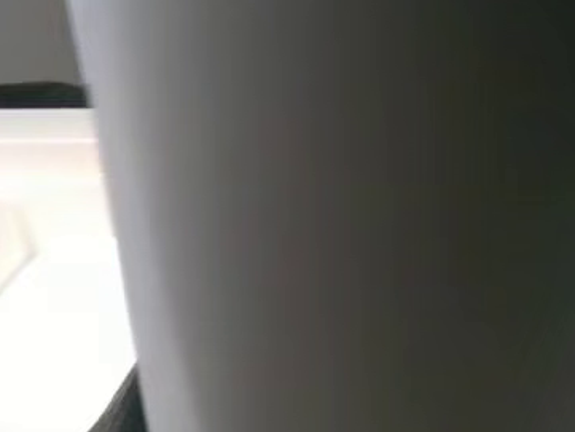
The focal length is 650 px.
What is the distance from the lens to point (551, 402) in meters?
0.049

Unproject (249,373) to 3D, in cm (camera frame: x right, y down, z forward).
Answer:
(-0.3, 1.3, 5.3)

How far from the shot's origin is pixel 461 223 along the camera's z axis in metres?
0.045

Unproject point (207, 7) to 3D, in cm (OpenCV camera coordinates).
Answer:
(-0.6, -1.4, 4.6)

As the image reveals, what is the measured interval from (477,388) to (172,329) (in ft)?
0.087

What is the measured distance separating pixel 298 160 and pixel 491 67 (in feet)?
0.047

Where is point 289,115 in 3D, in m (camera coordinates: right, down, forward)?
(0.000, -0.007, 0.046)

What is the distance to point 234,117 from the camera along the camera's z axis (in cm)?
4.7

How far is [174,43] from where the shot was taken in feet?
0.157

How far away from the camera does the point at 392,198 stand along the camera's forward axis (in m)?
0.046

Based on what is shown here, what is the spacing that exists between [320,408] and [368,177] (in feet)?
0.065

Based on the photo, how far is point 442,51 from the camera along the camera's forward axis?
42 mm

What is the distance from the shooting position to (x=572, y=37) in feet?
0.135

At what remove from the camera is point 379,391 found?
0.050 m

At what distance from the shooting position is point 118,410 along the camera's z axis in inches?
2.77

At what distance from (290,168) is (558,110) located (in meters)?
0.019
